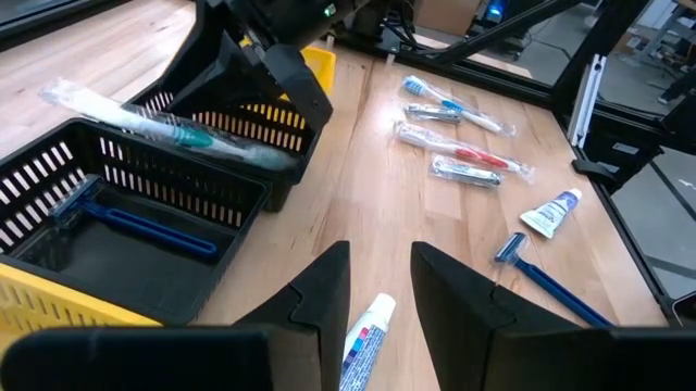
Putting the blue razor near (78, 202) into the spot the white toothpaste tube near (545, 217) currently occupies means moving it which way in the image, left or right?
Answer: right
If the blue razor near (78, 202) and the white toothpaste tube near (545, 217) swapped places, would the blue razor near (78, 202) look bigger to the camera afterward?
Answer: no
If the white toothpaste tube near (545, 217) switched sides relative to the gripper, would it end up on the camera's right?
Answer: no
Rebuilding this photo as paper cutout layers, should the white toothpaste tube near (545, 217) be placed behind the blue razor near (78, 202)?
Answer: yes
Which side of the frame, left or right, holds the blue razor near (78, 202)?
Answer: left
